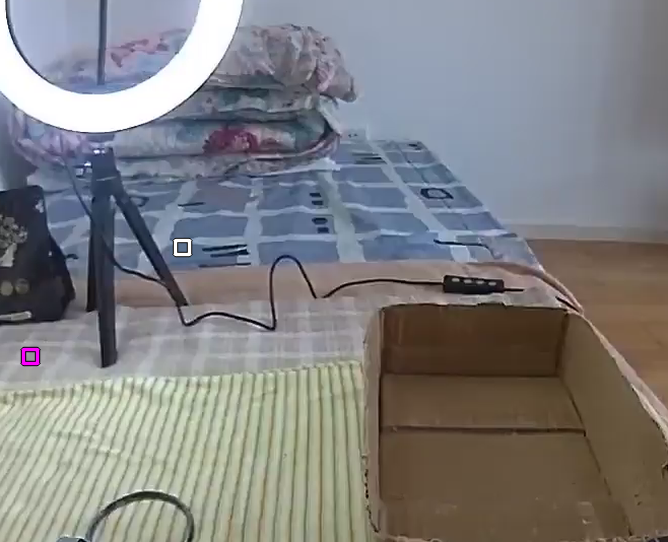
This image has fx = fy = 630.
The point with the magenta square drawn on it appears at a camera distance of 22 inches.
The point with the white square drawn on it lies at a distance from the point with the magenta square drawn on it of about 14 inches.
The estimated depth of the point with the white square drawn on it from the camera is 35 inches.
